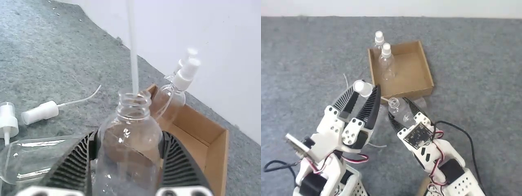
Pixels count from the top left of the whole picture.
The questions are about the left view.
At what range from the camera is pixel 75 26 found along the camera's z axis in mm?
533

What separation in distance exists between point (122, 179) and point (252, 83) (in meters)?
0.392

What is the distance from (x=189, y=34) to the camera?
1.460 feet

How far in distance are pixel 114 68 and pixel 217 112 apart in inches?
10.78

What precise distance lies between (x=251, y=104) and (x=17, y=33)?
532 millimetres

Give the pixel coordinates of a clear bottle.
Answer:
[33,159]

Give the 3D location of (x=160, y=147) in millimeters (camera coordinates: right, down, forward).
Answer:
(16, 30, 113)

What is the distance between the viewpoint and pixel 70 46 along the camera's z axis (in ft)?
1.427

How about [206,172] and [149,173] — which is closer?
[149,173]

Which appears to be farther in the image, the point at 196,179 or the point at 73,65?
the point at 73,65

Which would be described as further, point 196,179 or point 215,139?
point 215,139

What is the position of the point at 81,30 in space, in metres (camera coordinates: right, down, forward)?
(-0.152, -0.197, 0.533)

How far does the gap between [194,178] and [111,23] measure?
57.7 centimetres

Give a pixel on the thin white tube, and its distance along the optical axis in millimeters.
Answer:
(132, 49), 544 millimeters

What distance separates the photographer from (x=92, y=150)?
0.371ft

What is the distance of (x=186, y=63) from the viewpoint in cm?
22.1

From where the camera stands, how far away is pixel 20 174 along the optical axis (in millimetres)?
190

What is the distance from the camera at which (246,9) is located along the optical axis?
36.2cm

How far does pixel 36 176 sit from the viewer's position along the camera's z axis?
7.70 inches
